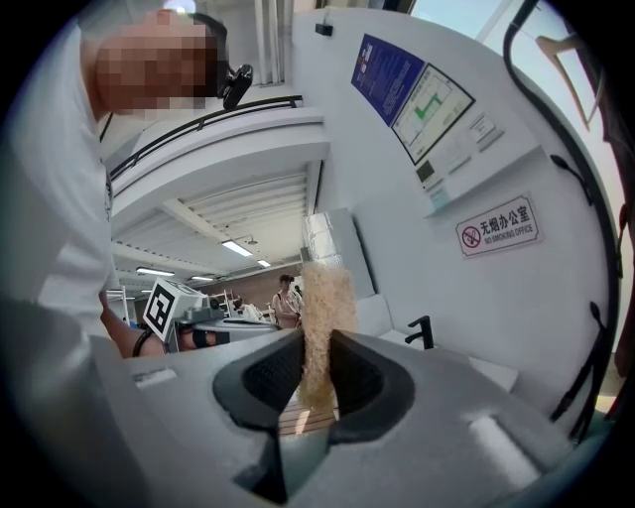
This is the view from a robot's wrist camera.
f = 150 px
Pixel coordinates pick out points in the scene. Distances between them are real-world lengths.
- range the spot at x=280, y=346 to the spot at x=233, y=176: 167.5 centimetres
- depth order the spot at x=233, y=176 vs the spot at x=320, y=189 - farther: the spot at x=320, y=189
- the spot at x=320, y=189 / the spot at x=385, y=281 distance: 155.3 centimetres
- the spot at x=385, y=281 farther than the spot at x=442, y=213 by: 47.0 centimetres
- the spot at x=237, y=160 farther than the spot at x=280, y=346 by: 105.4 centimetres
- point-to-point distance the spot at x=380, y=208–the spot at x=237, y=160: 127.7 centimetres
